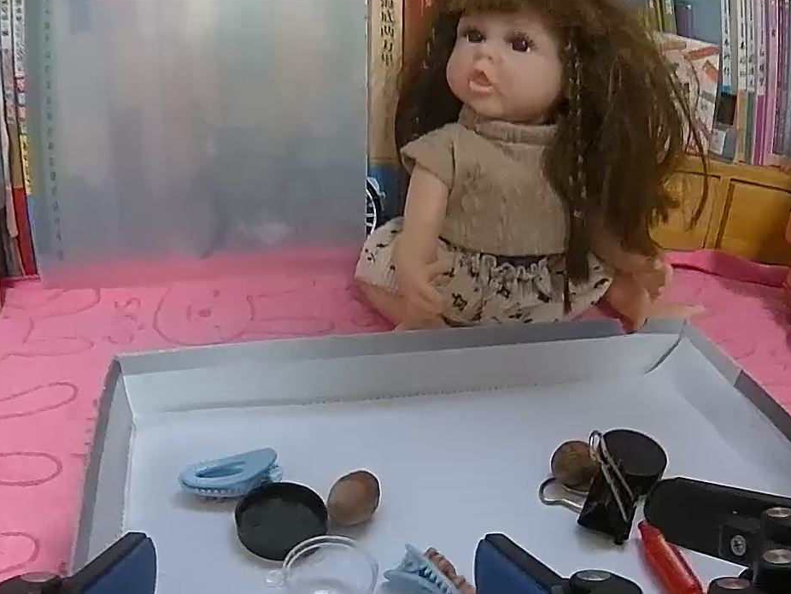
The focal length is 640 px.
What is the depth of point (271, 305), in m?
0.387
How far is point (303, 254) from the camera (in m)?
0.427
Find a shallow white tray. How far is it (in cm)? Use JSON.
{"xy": [503, 373], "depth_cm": 30.2}
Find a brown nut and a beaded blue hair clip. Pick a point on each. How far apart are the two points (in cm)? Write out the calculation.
Brown nut: at (354, 498), depth: about 22.5 cm
Beaded blue hair clip: at (437, 585), depth: about 19.7 cm
Gap in the image plane: about 3.6 cm
Depth gap = 22.5 - 19.7 = 2.8 cm
Total distance = sqrt(gap in the image plane^2 + depth gap^2) = sqrt(3.6^2 + 2.8^2) = 4.6 cm
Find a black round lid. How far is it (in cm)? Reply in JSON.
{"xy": [281, 524], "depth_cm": 22.6}
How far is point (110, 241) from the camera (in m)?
0.405
